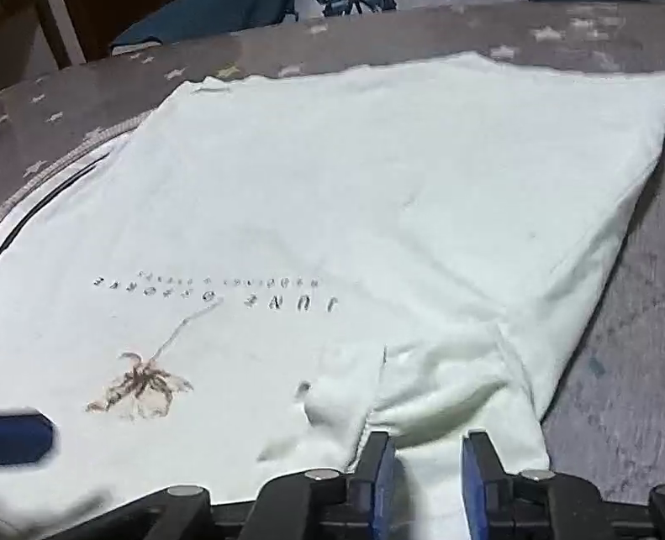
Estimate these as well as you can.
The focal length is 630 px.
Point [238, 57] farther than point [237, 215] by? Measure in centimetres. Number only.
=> 25.2
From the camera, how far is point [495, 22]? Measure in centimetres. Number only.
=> 49.3
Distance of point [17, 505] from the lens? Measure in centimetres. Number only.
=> 20.3
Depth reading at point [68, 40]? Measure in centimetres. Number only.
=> 274.6
